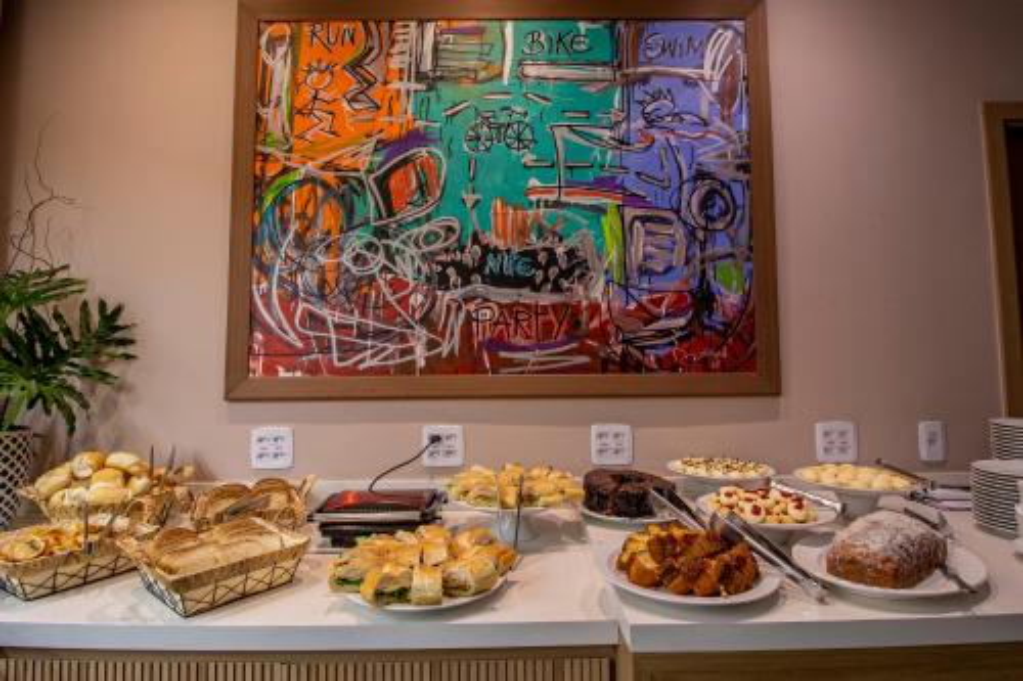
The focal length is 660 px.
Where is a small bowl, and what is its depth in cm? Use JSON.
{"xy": [854, 495], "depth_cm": 152.0}
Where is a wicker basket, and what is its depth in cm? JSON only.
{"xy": [221, 575], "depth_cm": 115.1}
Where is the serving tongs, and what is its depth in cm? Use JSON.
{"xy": [741, 534], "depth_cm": 125.3}
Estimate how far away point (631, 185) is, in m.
1.790
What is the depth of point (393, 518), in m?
1.433
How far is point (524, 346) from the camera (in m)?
1.766
